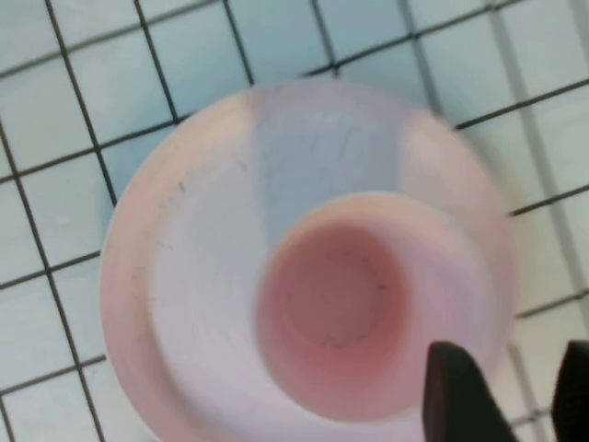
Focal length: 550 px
What's the distance from my viewpoint to the point at (140, 141) in m?

That's 0.309 m.

Estimate depth: the point at (428, 134). In m, please.

I'd estimate 0.301 m.

If I drew a straight line from the point at (202, 424) to the point at (444, 66), how long would it be in m?

I'd say 0.231 m.

distance from camera to the point at (202, 424) in m?

Estimated at 0.296 m.

I'd like the distance from the camera to the point at (189, 165). In m, please.

It's about 0.295 m away.

0.19 m: is the point at (444, 66) farther than that from the camera? (Y/N)

Y.

the camera and the point at (167, 319) less than 0.2 m apart? (Y/N)

N.

Please tell me the depth of the point at (378, 252) as seen from the camera. In m, please.

The camera is 0.296 m from the point at (378, 252).

